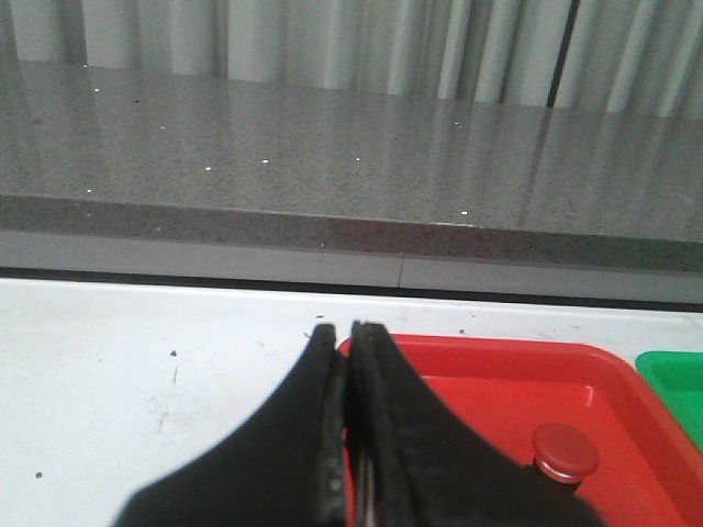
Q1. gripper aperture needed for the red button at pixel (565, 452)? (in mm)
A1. About 37 millimeters across.

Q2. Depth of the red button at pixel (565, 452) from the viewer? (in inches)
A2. It's about 12.7 inches away.

